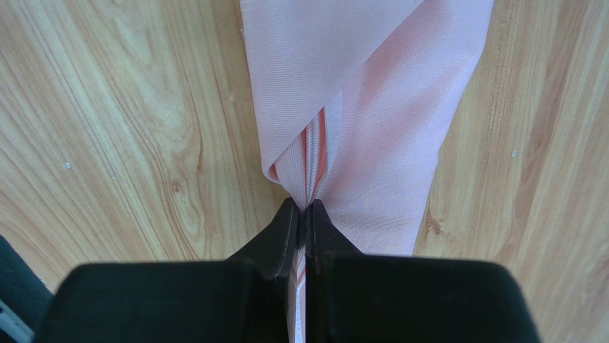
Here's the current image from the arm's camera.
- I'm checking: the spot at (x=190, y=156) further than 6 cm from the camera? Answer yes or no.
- Yes
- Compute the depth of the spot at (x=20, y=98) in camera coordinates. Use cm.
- Around 10.8 cm.
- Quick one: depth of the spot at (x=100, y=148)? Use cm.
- 12.2 cm, roughly.
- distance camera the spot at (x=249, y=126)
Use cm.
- The spot at (x=249, y=126) sits about 13.1 cm away.
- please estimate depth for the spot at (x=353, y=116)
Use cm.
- Maybe 13.7 cm.
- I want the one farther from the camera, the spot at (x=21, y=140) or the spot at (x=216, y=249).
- The spot at (x=216, y=249) is the farther one.
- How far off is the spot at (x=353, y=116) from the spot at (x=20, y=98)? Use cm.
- Looks like 12.7 cm.
